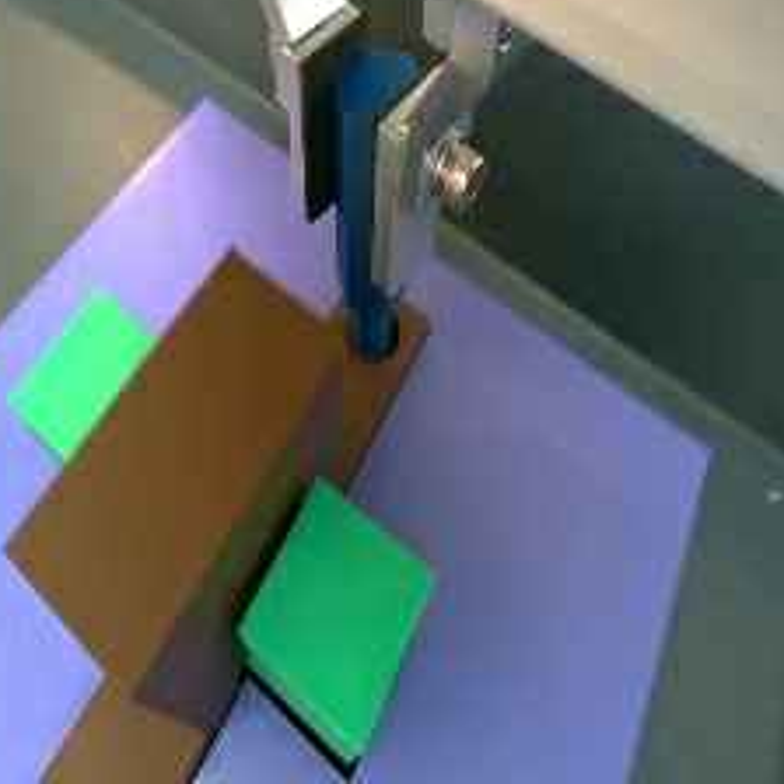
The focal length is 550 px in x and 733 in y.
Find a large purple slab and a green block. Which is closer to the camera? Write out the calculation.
Large purple slab: at (554, 512), depth ≈ 17.7 cm
Green block: at (330, 624), depth ≈ 11.1 cm
Depths: 11.1 < 17.7
Closer to the camera: green block
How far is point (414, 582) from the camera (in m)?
0.11
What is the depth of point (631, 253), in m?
0.25
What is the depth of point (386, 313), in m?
0.17
